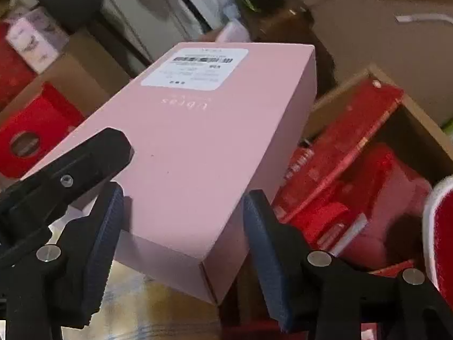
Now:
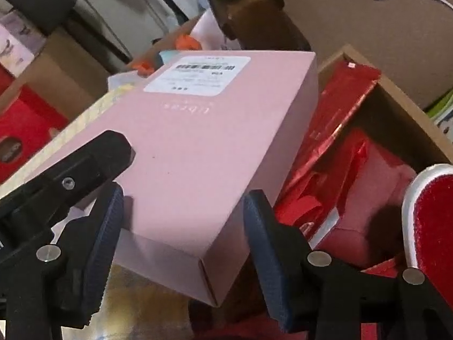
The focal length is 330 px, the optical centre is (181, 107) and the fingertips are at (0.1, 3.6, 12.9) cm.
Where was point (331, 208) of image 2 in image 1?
[357, 216]
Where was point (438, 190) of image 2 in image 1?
out of view
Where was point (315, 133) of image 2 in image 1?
[341, 144]
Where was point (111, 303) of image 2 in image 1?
[150, 296]
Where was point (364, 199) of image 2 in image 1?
[385, 208]
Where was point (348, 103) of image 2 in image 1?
[373, 118]
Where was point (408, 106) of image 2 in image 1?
[427, 124]
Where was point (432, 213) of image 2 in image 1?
[449, 220]
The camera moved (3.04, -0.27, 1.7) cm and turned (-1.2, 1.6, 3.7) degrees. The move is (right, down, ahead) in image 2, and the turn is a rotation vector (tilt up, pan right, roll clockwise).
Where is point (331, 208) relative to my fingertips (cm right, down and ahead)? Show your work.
Match in image 1: (357, 216)
Lens distortion: too large to triangulate
Estimated depth ≈ 20.4 cm
Right of the camera ≈ 10.3 cm
Down from the camera ≈ 7.0 cm
From the fingertips = (right, down, depth) - fingertips = (10.3, 7.0, 20.4) - (0.1, 3.6, 12.9) = (10.2, 3.4, 7.5) cm
Between the fingers? no
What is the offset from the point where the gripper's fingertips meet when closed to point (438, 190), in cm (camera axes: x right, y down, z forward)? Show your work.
Match in image 1: out of view, so can't triangulate
Estimated depth ≈ 14.2 cm
Right of the camera ≈ 14.8 cm
Down from the camera ≈ 4.8 cm
From the fingertips = (right, down, depth) - fingertips = (14.8, 4.8, 14.2) - (0.1, 3.6, 12.9) = (14.7, 1.2, 1.3) cm
Between the fingers? no
